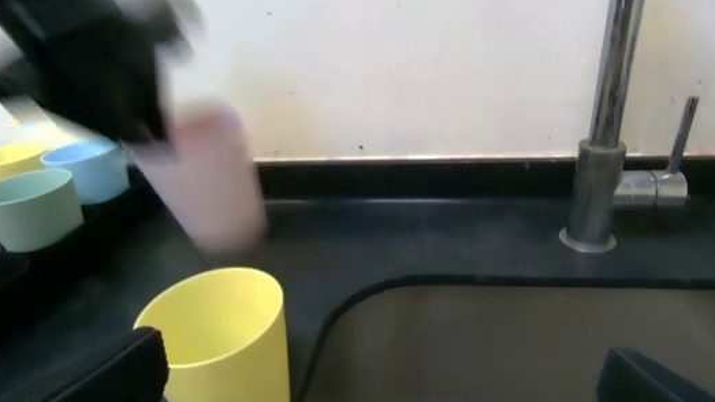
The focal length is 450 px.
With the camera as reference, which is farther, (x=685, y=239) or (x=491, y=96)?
(x=491, y=96)

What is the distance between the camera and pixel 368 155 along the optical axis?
484 millimetres

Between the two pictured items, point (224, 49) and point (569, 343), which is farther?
point (224, 49)

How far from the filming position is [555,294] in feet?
1.09

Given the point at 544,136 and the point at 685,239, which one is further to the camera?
the point at 544,136

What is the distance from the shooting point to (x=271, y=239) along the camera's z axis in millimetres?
431

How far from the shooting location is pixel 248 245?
415 millimetres

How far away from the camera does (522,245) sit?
1.240 ft

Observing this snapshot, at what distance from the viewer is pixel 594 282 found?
1.085 feet

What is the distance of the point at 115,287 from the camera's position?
0.40 metres

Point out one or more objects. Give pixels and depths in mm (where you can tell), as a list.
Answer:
- yellow cup (220, 343)
- pink cup (213, 188): 339 mm
- counter (398, 233): 414 mm

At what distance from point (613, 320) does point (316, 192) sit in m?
0.31

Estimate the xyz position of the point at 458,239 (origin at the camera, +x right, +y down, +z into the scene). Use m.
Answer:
(0.091, 0.035, 0.395)

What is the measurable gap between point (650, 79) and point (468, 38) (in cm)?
17.7

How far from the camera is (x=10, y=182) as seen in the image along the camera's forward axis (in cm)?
42.3

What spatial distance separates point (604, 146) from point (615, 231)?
0.281ft

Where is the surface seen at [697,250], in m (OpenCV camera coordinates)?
(0.278, 0.041, 0.345)

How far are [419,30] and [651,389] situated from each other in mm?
402
